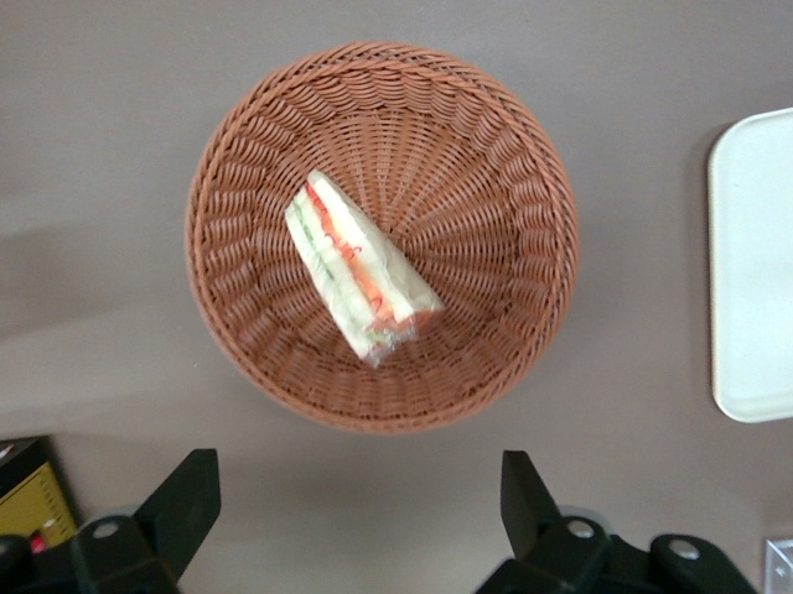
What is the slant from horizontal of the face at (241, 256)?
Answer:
60°
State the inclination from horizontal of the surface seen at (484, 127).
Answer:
66°
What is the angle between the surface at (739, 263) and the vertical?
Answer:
89°
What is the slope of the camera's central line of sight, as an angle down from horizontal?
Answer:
74°
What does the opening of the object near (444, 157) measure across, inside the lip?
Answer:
27.2cm
